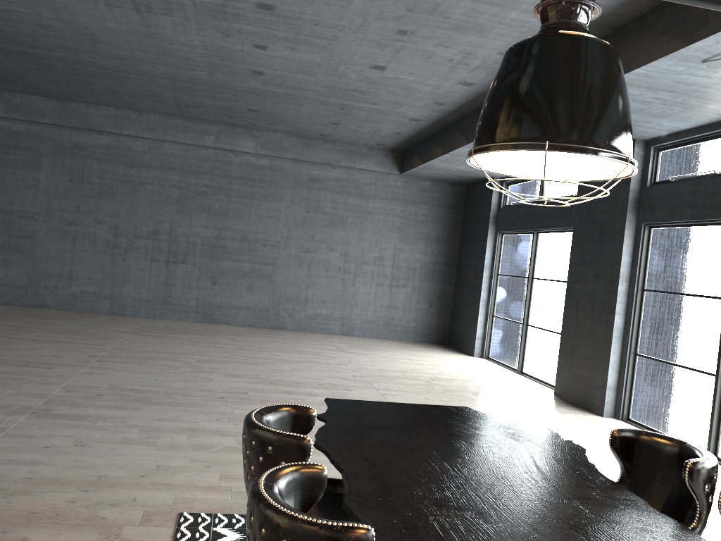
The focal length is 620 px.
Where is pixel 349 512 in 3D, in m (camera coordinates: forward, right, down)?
(2.06, -0.04, 0.82)

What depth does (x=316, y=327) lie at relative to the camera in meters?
14.2

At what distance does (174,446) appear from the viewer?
5292mm

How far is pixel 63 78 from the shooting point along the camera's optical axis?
36.1ft

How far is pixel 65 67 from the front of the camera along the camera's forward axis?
10201mm

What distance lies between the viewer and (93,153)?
43.1ft

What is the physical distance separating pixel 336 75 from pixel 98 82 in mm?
4757

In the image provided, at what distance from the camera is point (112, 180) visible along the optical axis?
13235 millimetres

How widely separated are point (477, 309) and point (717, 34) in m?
8.81

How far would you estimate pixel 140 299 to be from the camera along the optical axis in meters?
13.4

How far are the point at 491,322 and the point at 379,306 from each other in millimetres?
2684

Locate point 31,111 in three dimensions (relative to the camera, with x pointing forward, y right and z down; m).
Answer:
(12.73, -6.71, -3.11)

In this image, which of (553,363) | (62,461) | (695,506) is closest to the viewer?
(695,506)

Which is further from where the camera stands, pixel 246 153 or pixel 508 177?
pixel 246 153

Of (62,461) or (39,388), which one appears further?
(39,388)

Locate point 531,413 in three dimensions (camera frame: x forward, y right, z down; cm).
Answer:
(821, 224, 197)

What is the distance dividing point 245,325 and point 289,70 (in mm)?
6622

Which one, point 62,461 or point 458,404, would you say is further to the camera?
point 458,404

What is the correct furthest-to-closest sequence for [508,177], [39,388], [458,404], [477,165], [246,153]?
[246,153], [508,177], [458,404], [39,388], [477,165]

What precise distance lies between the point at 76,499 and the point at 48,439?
1.29 m

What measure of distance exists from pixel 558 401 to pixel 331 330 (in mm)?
6160

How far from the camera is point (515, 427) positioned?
3.46 meters

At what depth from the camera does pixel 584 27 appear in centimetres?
228
